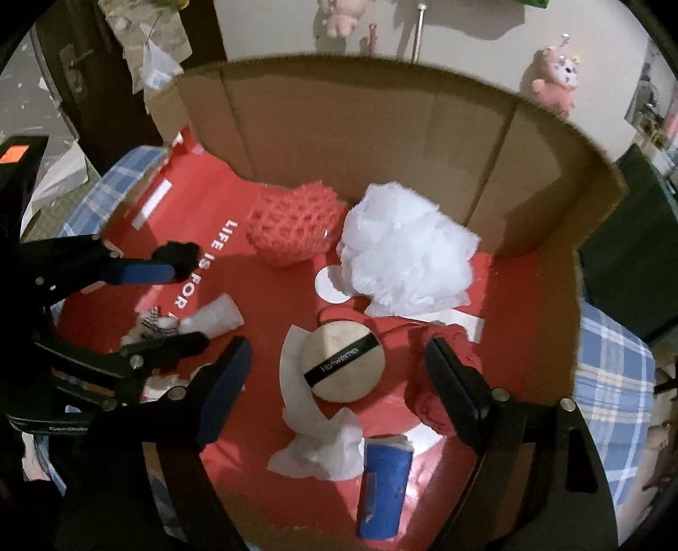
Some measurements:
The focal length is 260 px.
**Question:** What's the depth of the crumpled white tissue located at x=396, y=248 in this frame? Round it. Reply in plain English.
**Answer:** Maybe 14 cm.

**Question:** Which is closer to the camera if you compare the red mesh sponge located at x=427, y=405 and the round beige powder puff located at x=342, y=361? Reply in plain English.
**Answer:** The red mesh sponge is closest.

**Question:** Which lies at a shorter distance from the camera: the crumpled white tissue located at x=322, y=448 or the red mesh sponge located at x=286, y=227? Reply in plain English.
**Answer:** That would be the crumpled white tissue.

